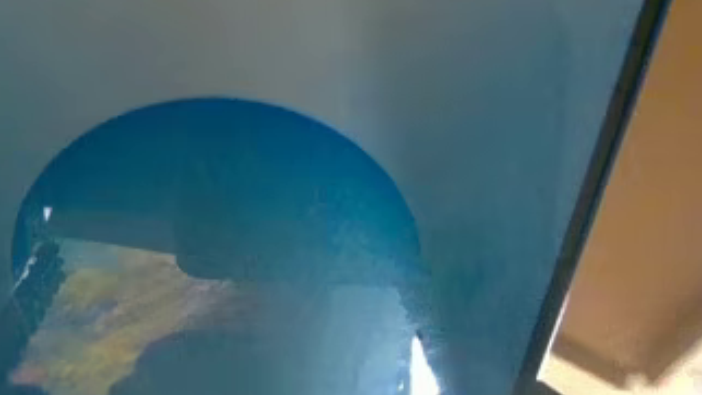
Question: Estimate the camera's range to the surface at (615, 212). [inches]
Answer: 37.9 inches

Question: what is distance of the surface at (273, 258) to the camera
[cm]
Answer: 7.6 centimeters

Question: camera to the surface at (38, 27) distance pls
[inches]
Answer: 2.4 inches

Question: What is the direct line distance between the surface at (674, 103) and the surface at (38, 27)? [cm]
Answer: 91.8 centimeters

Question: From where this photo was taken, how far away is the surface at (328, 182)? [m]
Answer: 0.073 meters

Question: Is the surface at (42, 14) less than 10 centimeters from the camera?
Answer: Yep

